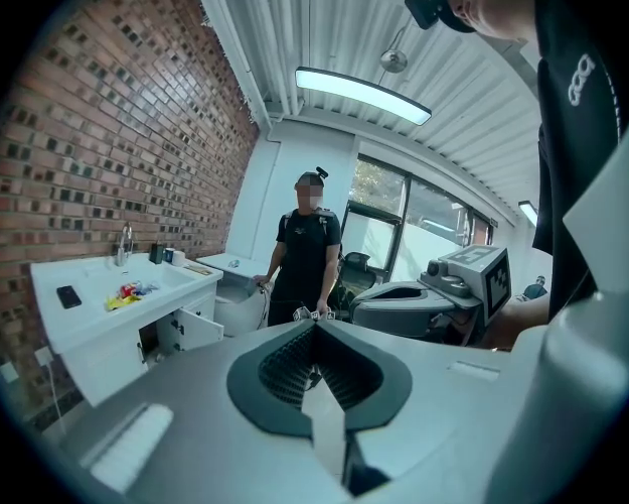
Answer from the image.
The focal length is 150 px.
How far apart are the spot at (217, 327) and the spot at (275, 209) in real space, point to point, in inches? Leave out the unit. 59
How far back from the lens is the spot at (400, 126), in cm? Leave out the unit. 158
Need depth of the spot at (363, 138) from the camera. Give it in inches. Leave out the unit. 71
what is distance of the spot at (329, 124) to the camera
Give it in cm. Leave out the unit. 172
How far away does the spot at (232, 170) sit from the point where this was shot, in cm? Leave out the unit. 152
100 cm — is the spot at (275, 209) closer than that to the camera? no
